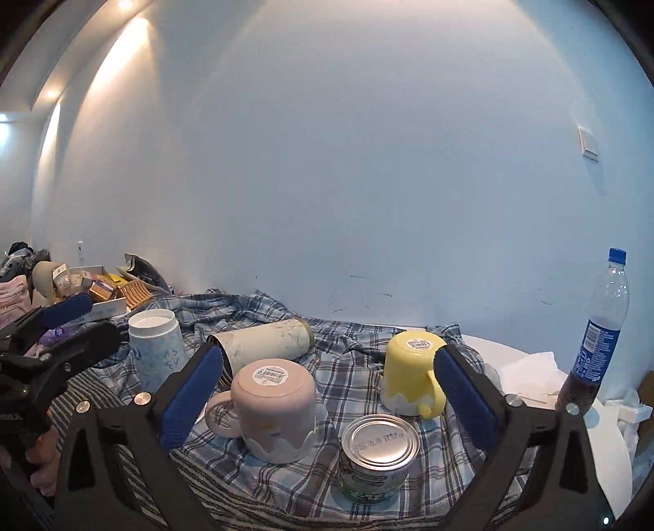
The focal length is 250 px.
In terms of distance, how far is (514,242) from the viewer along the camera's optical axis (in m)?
0.467

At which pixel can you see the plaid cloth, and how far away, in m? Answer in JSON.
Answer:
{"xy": [352, 376], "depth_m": 0.356}

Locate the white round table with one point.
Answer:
[605,445]

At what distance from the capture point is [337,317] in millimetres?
599

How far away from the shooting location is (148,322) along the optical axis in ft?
0.720

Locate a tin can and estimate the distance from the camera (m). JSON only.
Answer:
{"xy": [378, 458], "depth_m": 0.147}

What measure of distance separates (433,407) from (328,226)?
0.431m

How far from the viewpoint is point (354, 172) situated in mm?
522

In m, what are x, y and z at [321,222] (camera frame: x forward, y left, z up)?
(0.563, 0.010, 0.113)

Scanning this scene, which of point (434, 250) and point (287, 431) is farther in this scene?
point (434, 250)

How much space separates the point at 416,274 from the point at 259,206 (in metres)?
0.403

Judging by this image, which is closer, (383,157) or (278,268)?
(383,157)

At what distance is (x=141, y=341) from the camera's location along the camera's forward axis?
202mm

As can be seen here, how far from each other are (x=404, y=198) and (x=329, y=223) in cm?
17.6

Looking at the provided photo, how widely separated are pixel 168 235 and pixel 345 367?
0.657 metres

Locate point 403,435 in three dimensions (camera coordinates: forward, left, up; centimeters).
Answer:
(17.0, -6.4, -13.5)

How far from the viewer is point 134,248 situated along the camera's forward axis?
2.366 ft

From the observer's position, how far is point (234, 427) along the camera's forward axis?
214mm

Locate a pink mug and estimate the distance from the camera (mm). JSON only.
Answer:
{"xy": [276, 411], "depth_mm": 185}

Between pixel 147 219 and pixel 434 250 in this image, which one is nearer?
pixel 434 250

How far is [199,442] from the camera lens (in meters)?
0.209

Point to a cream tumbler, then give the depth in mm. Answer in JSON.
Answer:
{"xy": [262, 341], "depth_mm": 343}

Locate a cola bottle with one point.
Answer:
(597, 339)
